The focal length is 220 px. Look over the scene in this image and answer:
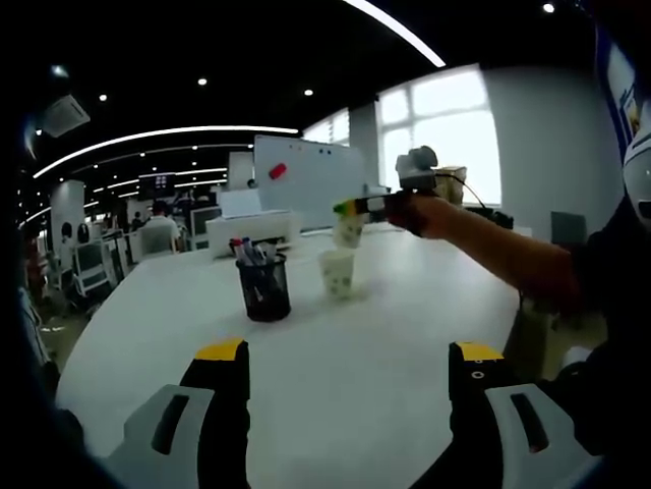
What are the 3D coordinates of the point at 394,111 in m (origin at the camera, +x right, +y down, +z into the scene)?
(0.730, -1.953, 2.629)

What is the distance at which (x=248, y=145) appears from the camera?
473.4 centimetres

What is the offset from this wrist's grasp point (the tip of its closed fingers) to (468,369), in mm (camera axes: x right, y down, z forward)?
(55, 2, -56)

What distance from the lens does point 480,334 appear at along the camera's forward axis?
0.25 meters

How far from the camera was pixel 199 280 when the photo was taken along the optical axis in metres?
0.51

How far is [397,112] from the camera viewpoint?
8.504ft

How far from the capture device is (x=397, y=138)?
2709mm

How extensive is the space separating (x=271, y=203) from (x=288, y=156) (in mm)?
320

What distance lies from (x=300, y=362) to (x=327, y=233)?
1.03 meters

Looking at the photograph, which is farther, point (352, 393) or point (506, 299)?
point (506, 299)

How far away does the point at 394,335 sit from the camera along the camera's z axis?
0.28 meters

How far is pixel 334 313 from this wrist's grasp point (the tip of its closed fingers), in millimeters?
242

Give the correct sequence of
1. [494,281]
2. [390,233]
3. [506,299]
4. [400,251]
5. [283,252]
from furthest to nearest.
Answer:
[390,233], [283,252], [400,251], [494,281], [506,299]

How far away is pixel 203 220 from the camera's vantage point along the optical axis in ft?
6.45

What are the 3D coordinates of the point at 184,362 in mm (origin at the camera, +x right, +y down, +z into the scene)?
(-217, 158, 197)

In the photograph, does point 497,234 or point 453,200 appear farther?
point 453,200

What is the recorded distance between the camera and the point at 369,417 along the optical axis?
0.489 ft

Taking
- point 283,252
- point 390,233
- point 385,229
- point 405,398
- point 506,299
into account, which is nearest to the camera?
point 405,398

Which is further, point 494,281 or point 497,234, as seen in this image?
point 494,281

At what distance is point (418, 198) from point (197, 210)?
2341 millimetres

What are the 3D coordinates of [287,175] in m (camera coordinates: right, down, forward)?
(-0.352, -0.431, 1.247)

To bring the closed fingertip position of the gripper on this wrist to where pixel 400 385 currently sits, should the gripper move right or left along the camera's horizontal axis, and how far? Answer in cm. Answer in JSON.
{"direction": "right", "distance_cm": 6.2}

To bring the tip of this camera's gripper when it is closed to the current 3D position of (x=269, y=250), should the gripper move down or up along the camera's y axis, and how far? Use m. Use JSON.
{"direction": "up", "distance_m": 0.043}

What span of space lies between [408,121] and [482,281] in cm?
277.9

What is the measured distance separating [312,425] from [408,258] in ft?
1.95

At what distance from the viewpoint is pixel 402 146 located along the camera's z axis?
2.68m

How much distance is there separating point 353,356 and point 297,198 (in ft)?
3.93
